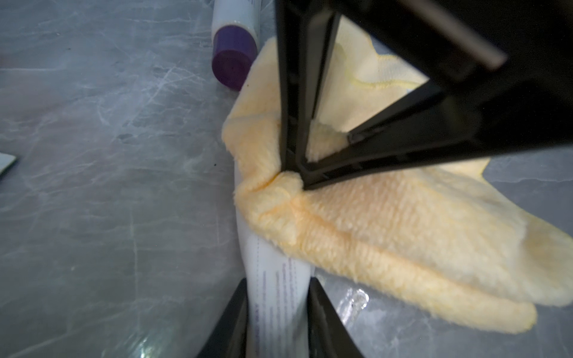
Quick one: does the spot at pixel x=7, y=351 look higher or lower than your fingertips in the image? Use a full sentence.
The spot at pixel x=7, y=351 is lower in the image.
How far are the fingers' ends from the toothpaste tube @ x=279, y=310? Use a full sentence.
The Euclidean distance from the gripper fingertips to the toothpaste tube @ x=279, y=310 is 0.6 inches.
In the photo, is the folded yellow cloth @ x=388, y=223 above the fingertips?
Yes.
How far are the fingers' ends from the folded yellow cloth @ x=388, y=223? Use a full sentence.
The Euclidean distance from the gripper fingertips to the folded yellow cloth @ x=388, y=223 is 2.2 inches.
